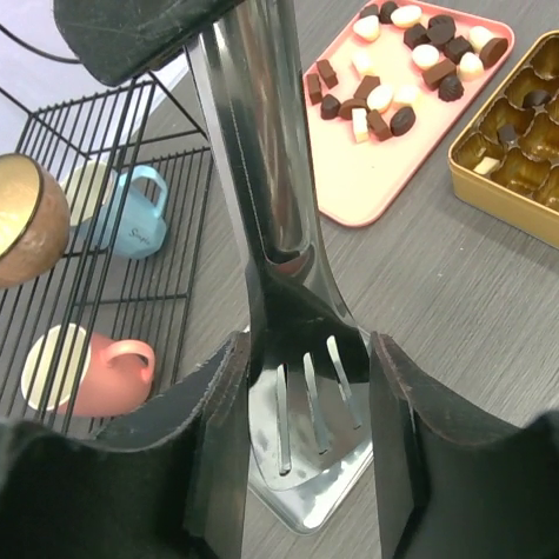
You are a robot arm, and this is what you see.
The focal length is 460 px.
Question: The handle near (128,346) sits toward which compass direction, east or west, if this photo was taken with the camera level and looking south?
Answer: East.

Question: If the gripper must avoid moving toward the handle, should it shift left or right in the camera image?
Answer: Right.

